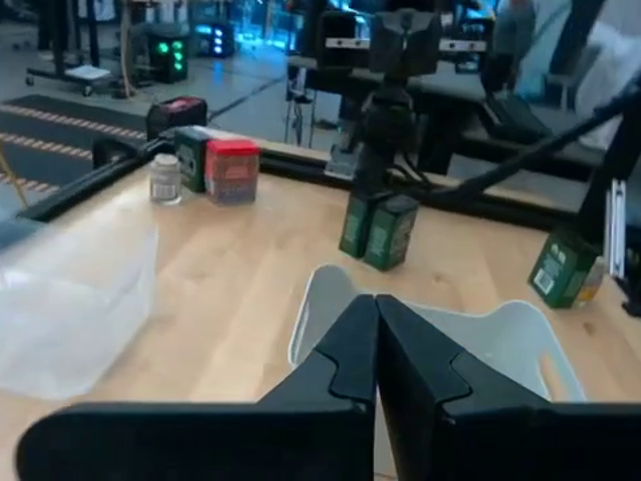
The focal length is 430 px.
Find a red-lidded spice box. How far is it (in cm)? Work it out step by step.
Location: (230, 154)
Endpoints: (229, 203), (233, 140)
Size in pixels = sqrt((233 - 229)^2 + (203 - 140)^2) = 63 px
Actual size: about 8.6 cm
Distance = focal length * actual size / size in pixels = 430 * 8.6 / 63 = 58.7 cm
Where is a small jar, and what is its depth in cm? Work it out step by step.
Location: (164, 169)
Endpoints: (166, 154), (166, 203)
Size in pixels = 203 - 154 = 49 px
Actual size: about 6.5 cm
Distance = focal length * actual size / size in pixels = 430 * 6.5 / 49 = 57.0 cm
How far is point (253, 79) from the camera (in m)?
4.602
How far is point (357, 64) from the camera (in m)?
0.492
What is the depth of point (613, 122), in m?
0.630
